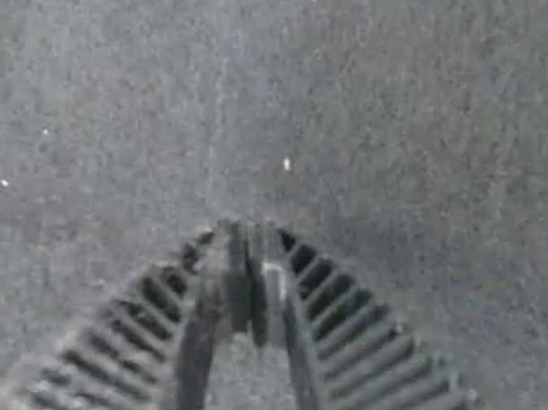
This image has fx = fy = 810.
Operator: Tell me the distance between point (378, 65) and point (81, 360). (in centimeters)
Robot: Looks like 6.4 cm.
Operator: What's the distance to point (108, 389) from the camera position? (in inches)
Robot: Looks like 3.7 in.
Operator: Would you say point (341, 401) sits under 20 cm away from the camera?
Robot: yes
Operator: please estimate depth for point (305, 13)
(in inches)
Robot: Roughly 5.1 in from the viewpoint.
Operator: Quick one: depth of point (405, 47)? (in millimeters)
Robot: About 127 mm from the camera.
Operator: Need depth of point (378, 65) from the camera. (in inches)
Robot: 5.1 in.
